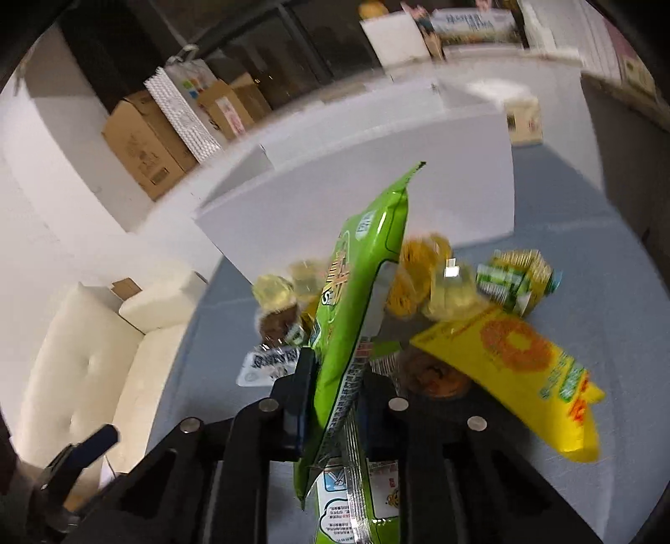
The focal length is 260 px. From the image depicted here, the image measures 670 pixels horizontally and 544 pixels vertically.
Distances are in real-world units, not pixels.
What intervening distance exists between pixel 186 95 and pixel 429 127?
87.9 centimetres

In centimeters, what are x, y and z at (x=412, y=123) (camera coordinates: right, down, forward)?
(5.2, -10.6, 13.3)

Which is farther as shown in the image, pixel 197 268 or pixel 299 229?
pixel 197 268

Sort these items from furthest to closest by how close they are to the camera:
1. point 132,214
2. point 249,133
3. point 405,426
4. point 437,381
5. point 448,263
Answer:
point 132,214
point 249,133
point 448,263
point 437,381
point 405,426

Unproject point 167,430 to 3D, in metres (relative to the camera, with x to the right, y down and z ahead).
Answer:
(-0.185, 0.160, 0.217)

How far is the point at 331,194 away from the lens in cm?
18.5

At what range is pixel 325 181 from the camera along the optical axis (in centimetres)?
17.6

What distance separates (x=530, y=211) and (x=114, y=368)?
4.464 feet

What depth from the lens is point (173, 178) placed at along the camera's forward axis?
2.349 ft

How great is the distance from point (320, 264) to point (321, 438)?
171 millimetres

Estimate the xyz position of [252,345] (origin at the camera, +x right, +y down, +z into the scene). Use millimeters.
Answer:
(-77, 55, 245)

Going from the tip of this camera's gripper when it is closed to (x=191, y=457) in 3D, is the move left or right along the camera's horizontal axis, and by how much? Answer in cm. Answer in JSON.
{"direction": "left", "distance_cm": 3.9}

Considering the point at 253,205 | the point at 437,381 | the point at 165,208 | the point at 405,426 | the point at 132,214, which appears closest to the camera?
the point at 405,426

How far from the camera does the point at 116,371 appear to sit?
0.79 meters

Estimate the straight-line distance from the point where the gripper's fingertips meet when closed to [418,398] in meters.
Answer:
0.06

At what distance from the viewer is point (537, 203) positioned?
0.19m

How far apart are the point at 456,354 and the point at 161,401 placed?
332 millimetres

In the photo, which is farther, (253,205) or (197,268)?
(197,268)

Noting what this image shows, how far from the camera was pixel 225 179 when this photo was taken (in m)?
0.28

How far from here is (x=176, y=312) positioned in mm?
826

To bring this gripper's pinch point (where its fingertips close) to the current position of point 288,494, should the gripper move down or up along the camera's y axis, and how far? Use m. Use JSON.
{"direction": "down", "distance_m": 0.106}

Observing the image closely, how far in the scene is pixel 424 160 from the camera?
15.2 cm

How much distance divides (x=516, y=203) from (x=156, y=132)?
0.94 metres

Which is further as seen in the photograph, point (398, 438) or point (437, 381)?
point (437, 381)

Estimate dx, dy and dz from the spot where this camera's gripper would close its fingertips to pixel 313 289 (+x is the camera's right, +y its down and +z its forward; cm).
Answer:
(-1.7, -3.6, 10.6)

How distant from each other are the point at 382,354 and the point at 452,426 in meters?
0.10

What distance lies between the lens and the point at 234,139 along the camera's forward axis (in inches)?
25.19
